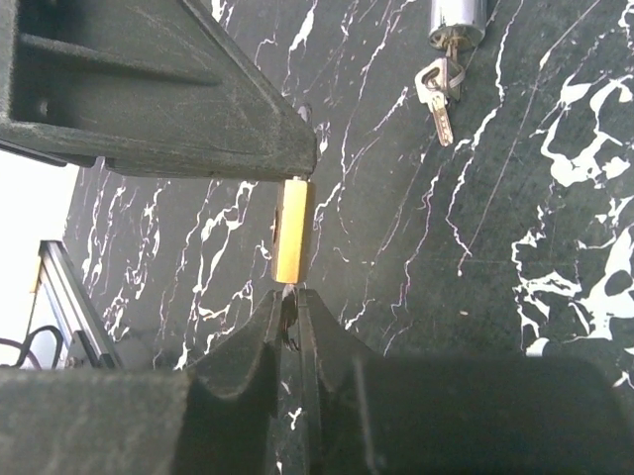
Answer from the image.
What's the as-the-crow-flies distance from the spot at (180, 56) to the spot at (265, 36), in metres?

About 0.215 metres, straight-line.

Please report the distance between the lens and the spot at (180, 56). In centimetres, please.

Close to 11.8 centimetres.

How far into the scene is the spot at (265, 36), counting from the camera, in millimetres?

310 millimetres or so.

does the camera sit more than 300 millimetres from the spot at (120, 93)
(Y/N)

N.

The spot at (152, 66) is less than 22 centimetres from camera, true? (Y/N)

Y.

